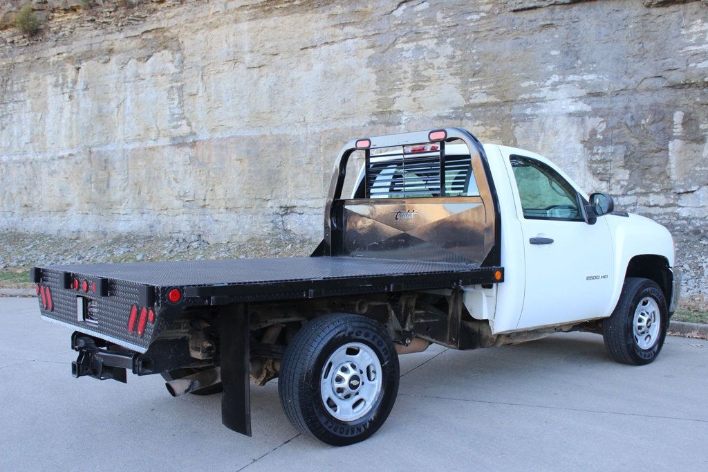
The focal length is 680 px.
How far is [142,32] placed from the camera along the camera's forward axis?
61.8 feet

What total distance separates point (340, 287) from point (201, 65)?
14.8m

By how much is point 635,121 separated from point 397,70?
5.21 m

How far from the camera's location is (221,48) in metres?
17.5

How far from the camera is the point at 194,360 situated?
4.43 meters

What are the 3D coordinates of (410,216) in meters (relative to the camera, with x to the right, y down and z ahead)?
(0.50, -0.17, 5.97)

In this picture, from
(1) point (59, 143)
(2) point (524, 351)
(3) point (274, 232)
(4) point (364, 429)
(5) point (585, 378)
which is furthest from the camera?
(1) point (59, 143)

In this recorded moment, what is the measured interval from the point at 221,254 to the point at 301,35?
5.65m

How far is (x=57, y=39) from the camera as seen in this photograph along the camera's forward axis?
20.3 meters

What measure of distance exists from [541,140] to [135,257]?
10042mm

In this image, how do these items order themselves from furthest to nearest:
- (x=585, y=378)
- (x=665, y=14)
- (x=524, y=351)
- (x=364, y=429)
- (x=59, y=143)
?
1. (x=59, y=143)
2. (x=665, y=14)
3. (x=524, y=351)
4. (x=585, y=378)
5. (x=364, y=429)

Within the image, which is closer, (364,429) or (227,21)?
(364,429)

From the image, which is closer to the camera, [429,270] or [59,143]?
[429,270]

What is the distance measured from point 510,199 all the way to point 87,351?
342cm

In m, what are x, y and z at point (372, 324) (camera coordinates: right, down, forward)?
(0.12, 0.60, 4.58)

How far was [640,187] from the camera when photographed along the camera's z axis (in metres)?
12.3

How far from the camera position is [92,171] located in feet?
64.3

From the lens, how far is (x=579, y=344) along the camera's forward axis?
311 inches

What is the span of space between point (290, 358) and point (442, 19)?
12.0 meters

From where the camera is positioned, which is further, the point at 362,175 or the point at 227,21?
the point at 227,21

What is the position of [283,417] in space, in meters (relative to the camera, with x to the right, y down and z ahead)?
(-0.53, 1.38, 5.12)

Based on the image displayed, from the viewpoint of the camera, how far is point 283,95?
654 inches

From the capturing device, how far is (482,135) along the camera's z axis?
13.9 m
